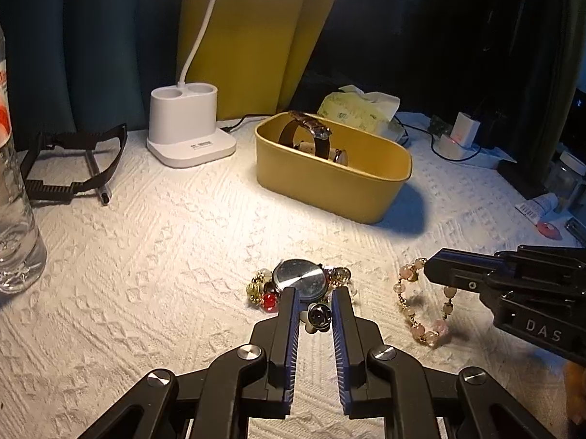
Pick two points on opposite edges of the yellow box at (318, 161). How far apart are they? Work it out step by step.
Real size ≈ 14.4 cm
Opposite edges: (256, 139), (399, 190)
Apparent size = sqrt((399 - 256)^2 + (190 - 139)^2) = 152 px
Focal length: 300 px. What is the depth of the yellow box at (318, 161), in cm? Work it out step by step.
Depth = focal length * real size / apparent size = 300 * 14.4 / 152 = 28.4 cm
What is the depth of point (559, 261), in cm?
14.9
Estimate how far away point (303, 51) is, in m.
0.430
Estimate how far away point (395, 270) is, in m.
0.247
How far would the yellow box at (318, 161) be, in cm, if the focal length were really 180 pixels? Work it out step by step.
Depth = focal length * real size / apparent size = 180 * 14.4 / 152 = 17.1 cm
